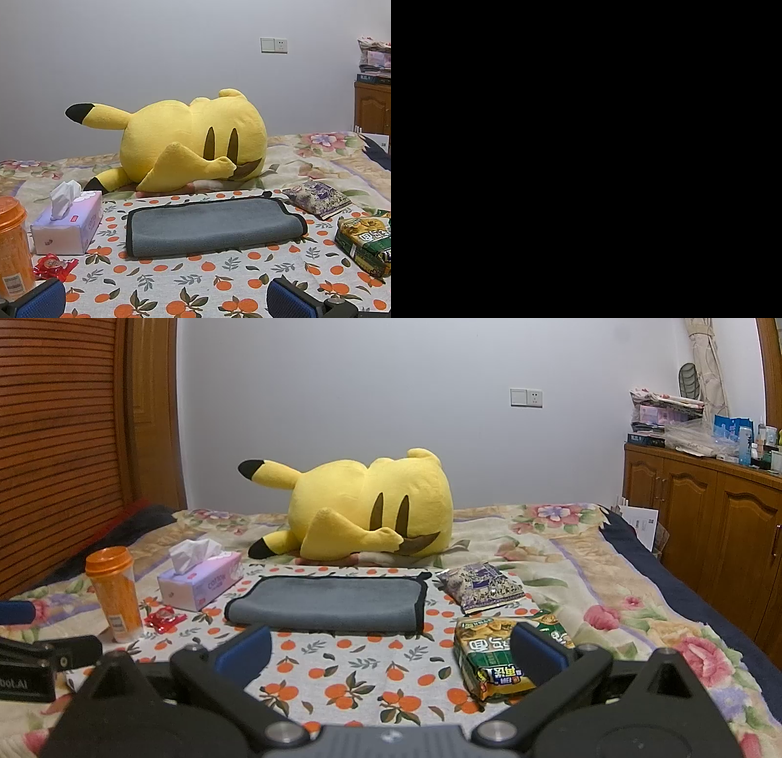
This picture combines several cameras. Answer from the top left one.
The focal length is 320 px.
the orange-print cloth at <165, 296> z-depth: 15.1 in
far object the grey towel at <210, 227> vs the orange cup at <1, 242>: The grey towel
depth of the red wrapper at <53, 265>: 17.0 in
